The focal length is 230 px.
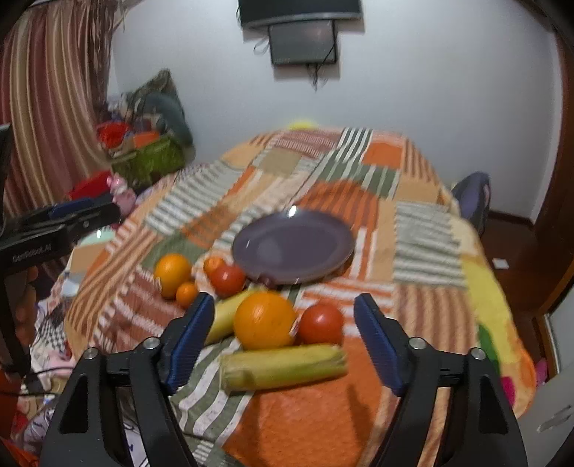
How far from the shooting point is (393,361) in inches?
2.65

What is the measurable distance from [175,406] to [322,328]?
0.166m

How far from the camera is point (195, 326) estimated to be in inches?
3.40

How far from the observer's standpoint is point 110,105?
4.292ft

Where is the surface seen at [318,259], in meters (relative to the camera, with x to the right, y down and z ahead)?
(0.046, 0.038, 0.335)

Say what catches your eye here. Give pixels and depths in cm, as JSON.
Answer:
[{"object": "tomato", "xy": [321, 323], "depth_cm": 21.1}, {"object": "corn cob", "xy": [284, 367], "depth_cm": 16.8}]

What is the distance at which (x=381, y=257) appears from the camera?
1.090 feet

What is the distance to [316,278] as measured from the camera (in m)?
0.301

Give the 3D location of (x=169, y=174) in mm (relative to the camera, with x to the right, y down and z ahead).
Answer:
(-893, -458, 1560)

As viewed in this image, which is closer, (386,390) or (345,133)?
(386,390)

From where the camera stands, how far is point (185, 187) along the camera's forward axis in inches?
20.67

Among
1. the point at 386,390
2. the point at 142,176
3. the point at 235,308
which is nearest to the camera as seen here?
the point at 386,390

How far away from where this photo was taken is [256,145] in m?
0.690

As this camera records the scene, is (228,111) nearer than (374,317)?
No

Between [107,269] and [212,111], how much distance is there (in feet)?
4.814

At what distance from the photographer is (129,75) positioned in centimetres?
129.4

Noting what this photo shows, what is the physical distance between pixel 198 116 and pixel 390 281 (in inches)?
67.96

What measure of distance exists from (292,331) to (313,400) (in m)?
0.074
